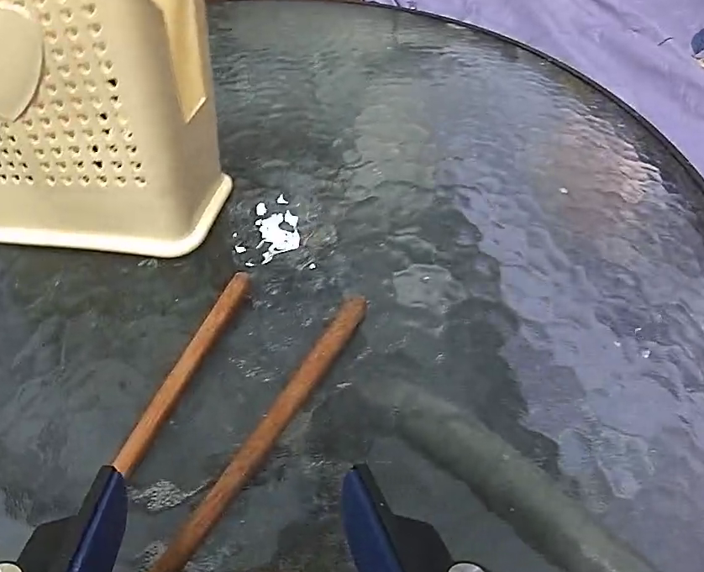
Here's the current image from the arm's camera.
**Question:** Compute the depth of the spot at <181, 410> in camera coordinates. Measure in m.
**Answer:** 0.161 meters

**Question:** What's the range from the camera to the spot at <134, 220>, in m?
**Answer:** 0.203 meters

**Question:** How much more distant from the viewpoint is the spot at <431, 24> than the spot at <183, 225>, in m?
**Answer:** 0.278 meters

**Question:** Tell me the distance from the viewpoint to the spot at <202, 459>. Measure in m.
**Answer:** 0.148 meters

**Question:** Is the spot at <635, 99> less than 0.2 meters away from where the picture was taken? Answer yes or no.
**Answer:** no

